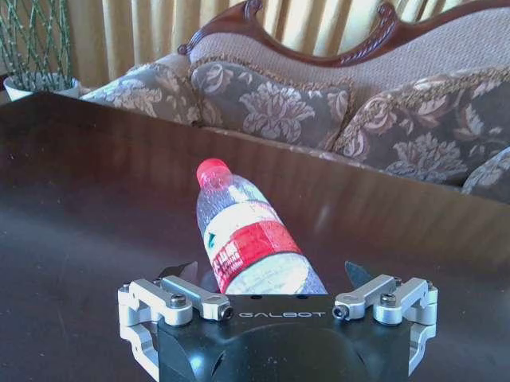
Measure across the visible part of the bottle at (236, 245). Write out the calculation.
Actual size ≈ 6.0 cm
Endpoints: (210, 263), (279, 217)
Size in pixels = √((279 − 210)² + (263 − 217)²) = 83 px
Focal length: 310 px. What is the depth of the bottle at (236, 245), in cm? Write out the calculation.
Depth = focal length × actual size / size in pixels = 310 × 6.0 / 83 = 22.4 cm
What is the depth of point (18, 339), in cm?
19.8
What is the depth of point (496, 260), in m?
0.325
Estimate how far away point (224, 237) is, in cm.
22.2
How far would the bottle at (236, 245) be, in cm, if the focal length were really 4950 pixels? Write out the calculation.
Depth = focal length × actual size / size in pixels = 4950 × 6.0 / 83 = 357.8 cm
